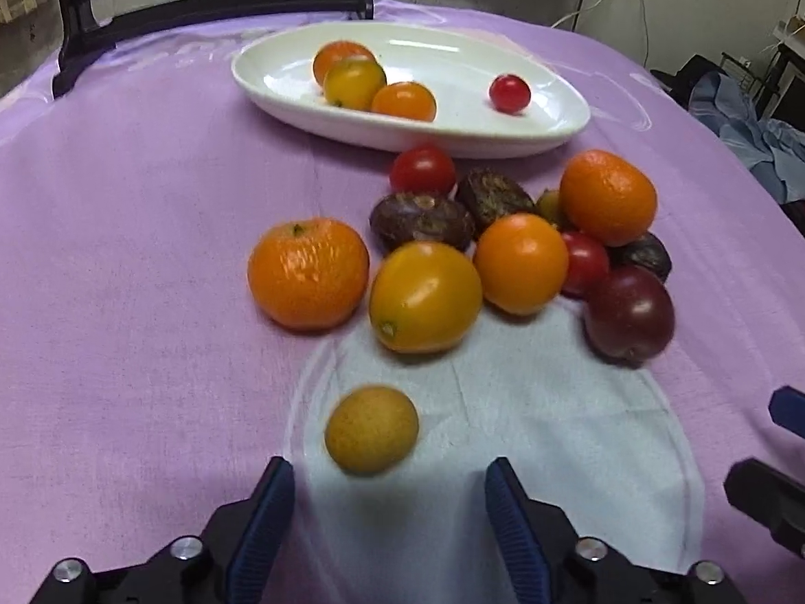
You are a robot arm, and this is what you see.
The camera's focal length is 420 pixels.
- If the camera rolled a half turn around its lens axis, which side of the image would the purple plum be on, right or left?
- Left
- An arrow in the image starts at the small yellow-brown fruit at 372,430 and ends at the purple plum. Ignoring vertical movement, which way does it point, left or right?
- Right
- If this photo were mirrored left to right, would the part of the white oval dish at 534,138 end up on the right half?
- No
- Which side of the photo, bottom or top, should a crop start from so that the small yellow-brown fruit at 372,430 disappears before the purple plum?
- Bottom
